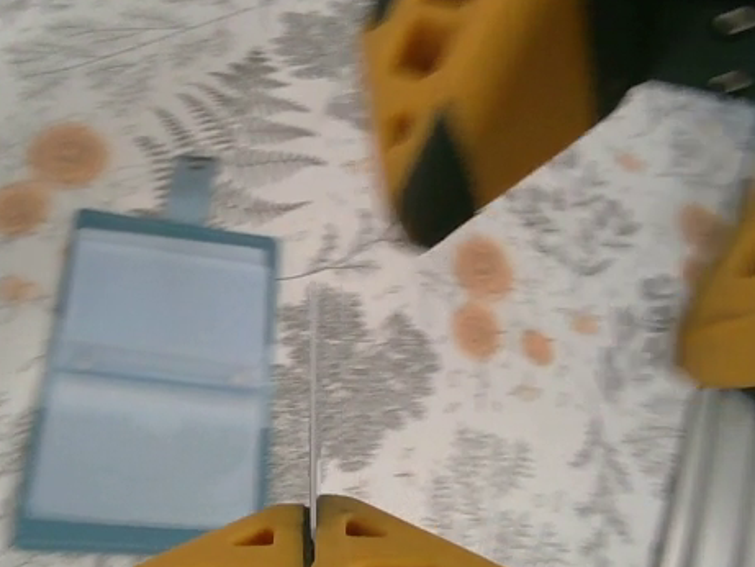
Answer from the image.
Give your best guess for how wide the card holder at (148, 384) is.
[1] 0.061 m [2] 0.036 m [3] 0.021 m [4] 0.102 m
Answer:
[4] 0.102 m
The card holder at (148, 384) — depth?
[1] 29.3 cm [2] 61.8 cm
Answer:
[1] 29.3 cm
